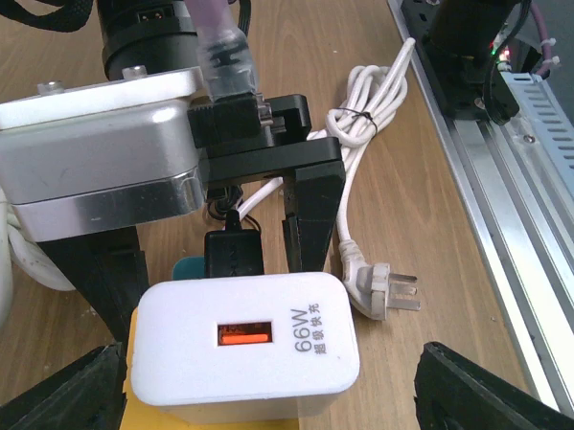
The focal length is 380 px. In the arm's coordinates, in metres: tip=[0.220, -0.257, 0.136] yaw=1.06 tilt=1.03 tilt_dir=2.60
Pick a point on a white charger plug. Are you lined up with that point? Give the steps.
White charger plug: at (243, 350)
Where the gripper would land if it went straight down: (268, 368)
Error right in the picture ~ -0.006 m
Error up in the picture ~ 0.001 m
Picture right, in the arm's axes = (cos(yaw), sin(yaw)) = (cos(1.06), sin(1.06)) = (0.489, 0.872)
Picture up, in the arm's axes = (-sin(yaw), cos(yaw)) = (-0.872, 0.489)
Move = error right * picture right + error up * picture up = -0.006 * (0.489, 0.872) + 0.001 * (-0.872, 0.489) = (-0.004, -0.005) m
New position = tip + move = (0.220, -0.257) + (-0.004, -0.005) = (0.216, -0.262) m
Length of the move = sqrt((-0.004)**2 + (-0.005)**2) = 0.006 m
Lined up (within 0.02 m)? 0.006 < 0.02, so yes
